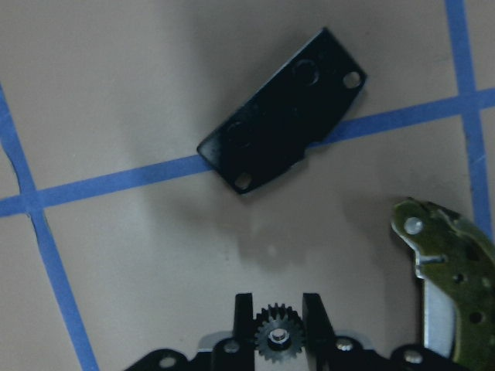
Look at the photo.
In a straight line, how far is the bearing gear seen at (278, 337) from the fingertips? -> 1.0 cm.
